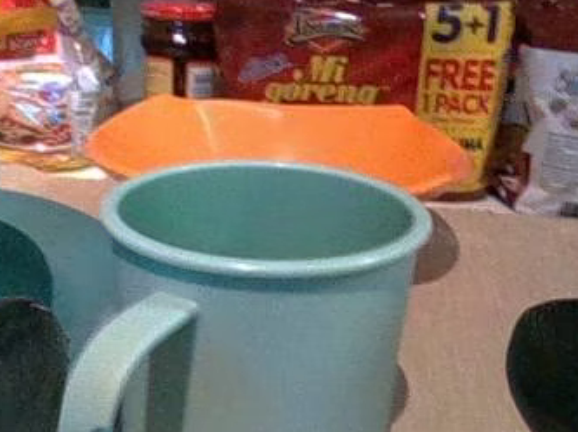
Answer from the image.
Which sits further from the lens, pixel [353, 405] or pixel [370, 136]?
Pixel [370, 136]
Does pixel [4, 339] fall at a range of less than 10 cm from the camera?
Yes
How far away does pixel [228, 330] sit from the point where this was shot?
15.0 cm
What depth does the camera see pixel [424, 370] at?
25.7 cm
